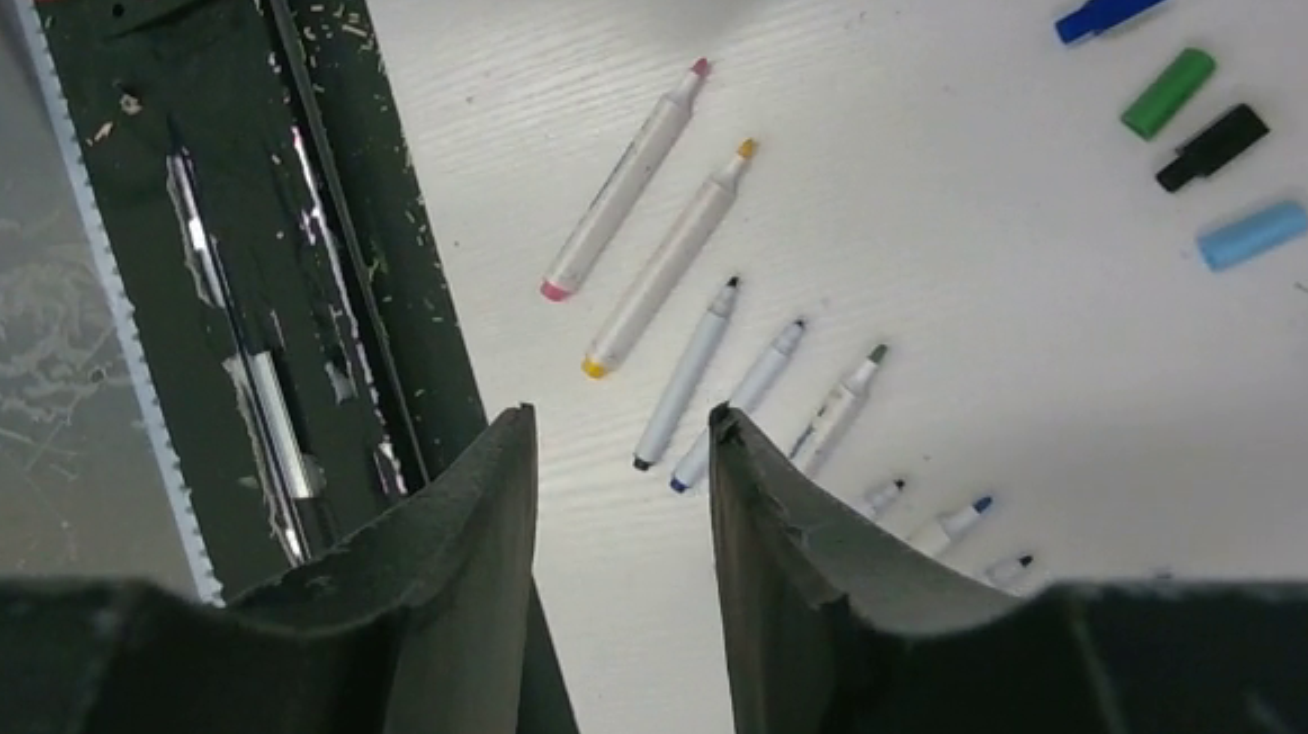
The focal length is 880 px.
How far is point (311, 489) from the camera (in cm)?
40.2
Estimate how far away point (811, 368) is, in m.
0.34
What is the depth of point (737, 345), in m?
0.35
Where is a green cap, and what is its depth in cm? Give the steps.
Pixel: (1183, 79)
Opposite edges: (1133, 131), (1205, 54)
Size in the image = sqrt((1205 - 1133)**2 + (131 - 54)**2) = 105 px
Real size ~ 3.3 cm
Depth = focal length * real size / size in the image = 880 * 3.3 / 105 = 27.7 cm
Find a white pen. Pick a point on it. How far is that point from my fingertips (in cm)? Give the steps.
Where the fingertips would meet: pixel (623, 419), depth ~ 14.9 cm
White pen: pixel (642, 158), depth ~ 34.1 cm
Ahead = object depth - fingertip depth = 34.1 - 14.9 = 19.2 cm
Right of the fingertips ~ 0.5 cm
Down from the fingertips ~ -7.9 cm
Straight-line distance = sqrt(ahead**2 + right**2 + down**2) = sqrt(19.2**2 + 0.5**2 + (-7.9)**2) = 20.8 cm
